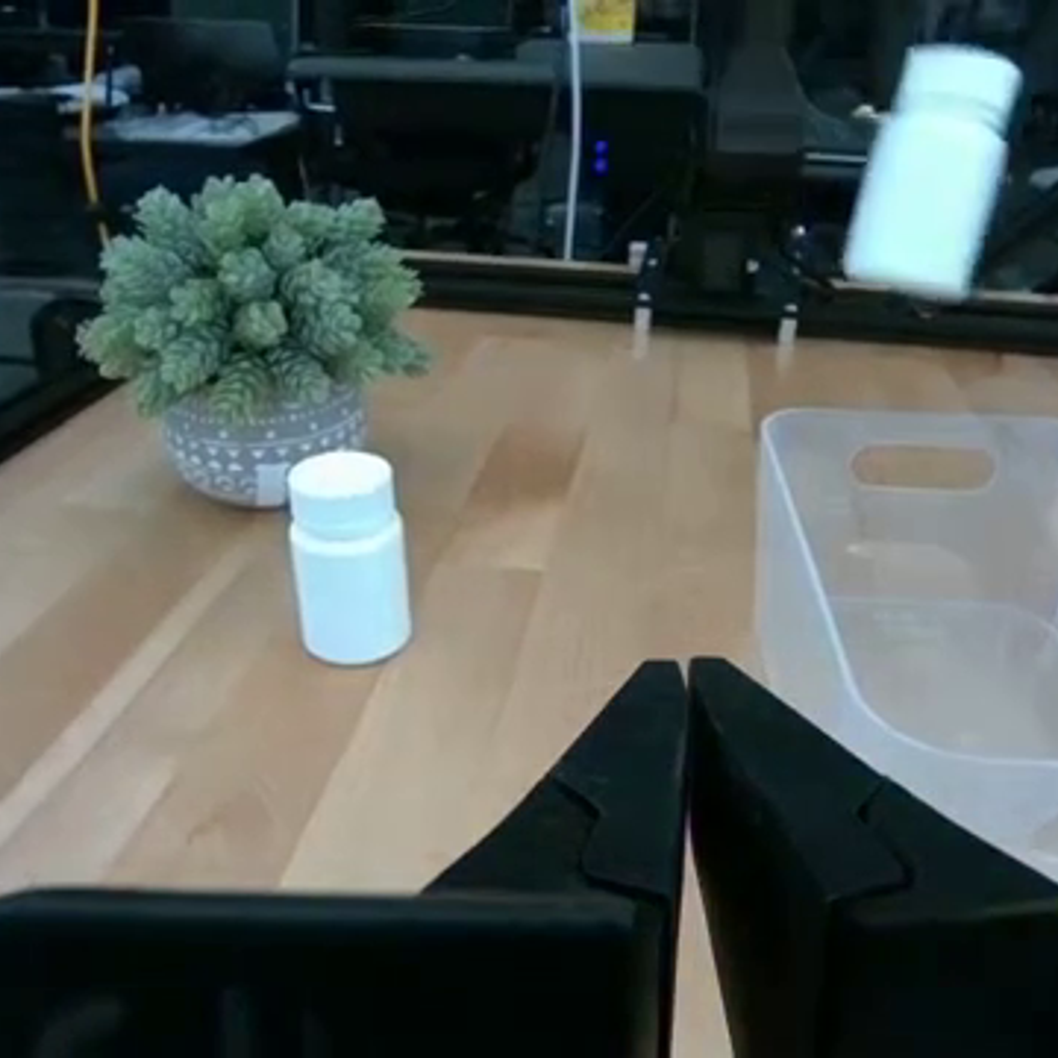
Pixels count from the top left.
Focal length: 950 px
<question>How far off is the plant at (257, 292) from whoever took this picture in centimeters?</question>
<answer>39.7 cm</answer>
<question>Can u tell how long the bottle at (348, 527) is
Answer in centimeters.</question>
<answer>7.9 cm</answer>
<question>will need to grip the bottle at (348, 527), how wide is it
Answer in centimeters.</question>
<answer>4.0 cm</answer>
